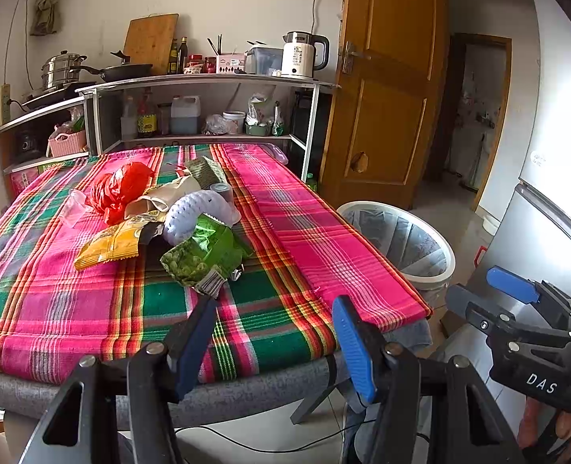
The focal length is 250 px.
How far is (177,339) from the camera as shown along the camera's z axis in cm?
7.5

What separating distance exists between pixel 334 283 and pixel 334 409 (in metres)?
0.537

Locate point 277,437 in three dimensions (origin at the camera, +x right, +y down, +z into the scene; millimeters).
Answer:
(-12, 504, 445)

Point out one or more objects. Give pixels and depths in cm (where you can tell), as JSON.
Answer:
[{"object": "green snack bag", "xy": [205, 255], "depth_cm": 19.2}, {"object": "red plastic bag", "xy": [119, 189], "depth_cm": 20.6}, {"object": "white foam net sleeve", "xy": [193, 213]}, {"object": "yellow wrapper", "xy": [111, 243], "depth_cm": 18.0}, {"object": "desk", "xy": [77, 281], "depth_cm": 16.7}, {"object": "clear plastic cup", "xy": [73, 207]}]

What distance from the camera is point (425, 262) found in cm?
43.3

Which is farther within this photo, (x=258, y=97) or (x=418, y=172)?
(x=418, y=172)

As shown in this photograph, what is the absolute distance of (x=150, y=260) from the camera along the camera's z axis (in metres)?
0.213

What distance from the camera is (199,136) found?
1.178 m

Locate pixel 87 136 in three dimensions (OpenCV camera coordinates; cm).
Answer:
(-86.3, -43.0, 75.6)

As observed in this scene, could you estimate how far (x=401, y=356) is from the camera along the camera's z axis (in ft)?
0.226

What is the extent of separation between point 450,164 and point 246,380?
3.404 metres

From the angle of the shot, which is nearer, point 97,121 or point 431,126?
point 97,121

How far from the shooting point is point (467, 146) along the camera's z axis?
2.543 metres

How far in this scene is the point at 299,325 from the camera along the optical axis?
17.3 centimetres

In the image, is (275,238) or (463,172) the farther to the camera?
(463,172)

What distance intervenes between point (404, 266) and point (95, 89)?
4.192ft

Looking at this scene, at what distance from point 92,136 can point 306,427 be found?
4.377 feet

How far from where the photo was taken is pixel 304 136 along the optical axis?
1.276m
